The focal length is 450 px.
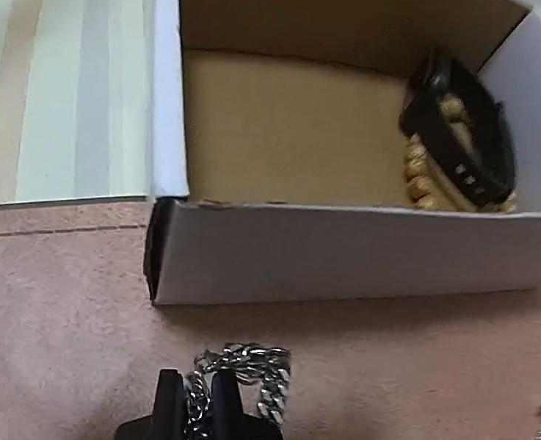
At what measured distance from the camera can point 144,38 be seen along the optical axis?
0.18 metres

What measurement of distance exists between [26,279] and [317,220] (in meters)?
0.10

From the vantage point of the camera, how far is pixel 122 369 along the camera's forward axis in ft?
0.41

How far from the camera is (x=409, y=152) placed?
194 mm

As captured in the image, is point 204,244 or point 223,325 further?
point 223,325

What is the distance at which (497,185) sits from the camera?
0.17 metres

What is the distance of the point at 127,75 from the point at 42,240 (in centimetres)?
7.9

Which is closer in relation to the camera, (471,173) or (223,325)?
(223,325)

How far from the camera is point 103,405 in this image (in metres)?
0.12

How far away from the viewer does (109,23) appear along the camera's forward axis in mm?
183

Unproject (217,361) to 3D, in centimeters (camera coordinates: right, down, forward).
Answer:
(-1.5, 4.3, 13.0)

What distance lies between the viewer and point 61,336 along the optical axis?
0.406 feet

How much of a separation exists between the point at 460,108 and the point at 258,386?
6.74 inches

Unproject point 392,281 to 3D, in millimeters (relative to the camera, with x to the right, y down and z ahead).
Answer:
(39, 19, 140)

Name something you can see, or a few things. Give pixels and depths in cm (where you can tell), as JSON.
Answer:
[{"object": "white cardboard box", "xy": [374, 258], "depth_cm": 11.7}, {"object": "wooden bead bracelet", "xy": [426, 178]}, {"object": "black band", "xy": [462, 134]}, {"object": "thick silver chain", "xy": [253, 372]}]

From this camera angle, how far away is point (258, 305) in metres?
0.15

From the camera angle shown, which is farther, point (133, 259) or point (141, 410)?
point (133, 259)

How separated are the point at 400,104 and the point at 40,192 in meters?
0.17
